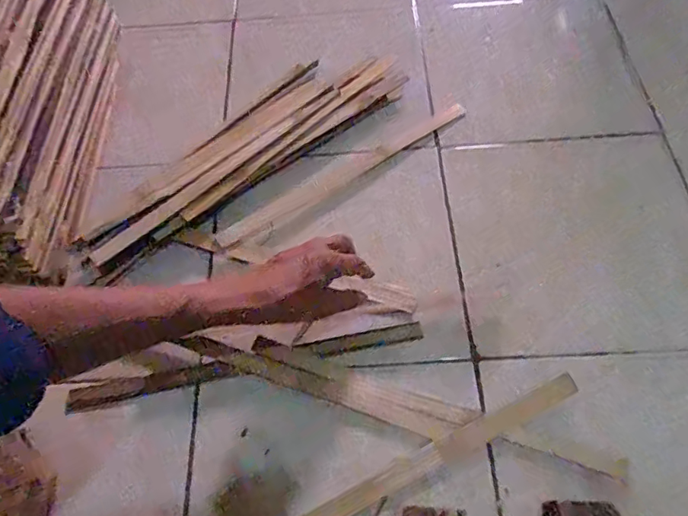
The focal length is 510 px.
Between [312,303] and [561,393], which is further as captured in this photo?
[312,303]

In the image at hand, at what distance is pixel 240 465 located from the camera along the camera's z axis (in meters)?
0.52

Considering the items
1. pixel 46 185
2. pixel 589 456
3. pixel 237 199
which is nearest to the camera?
pixel 589 456

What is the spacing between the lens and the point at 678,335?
0.56 m

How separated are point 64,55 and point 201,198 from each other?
219 millimetres

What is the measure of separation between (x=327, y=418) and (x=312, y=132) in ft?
1.20

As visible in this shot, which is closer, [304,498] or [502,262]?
[304,498]

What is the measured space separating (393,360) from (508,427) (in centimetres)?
13.3

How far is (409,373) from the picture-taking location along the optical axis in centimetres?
55.0

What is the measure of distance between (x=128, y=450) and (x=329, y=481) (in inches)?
8.16

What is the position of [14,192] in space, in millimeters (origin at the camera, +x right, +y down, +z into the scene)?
(-319, -64, 499)

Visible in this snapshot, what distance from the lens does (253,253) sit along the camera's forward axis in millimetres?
625

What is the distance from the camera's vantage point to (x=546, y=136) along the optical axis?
70.9 cm

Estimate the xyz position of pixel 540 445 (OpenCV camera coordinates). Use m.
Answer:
(0.191, 0.182, 0.499)

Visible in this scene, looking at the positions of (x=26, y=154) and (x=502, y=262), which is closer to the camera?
(x=26, y=154)

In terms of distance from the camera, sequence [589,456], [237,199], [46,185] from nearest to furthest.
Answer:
[589,456] < [46,185] < [237,199]

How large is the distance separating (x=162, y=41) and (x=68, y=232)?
0.39 meters

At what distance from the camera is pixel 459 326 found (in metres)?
0.56

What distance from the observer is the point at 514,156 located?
0.68 m

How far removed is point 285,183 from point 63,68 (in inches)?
11.12

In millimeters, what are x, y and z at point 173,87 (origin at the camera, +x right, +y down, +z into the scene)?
(-301, -300, 906)

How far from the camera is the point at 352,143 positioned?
68.9 cm

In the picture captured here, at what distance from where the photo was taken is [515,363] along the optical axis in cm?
54.6
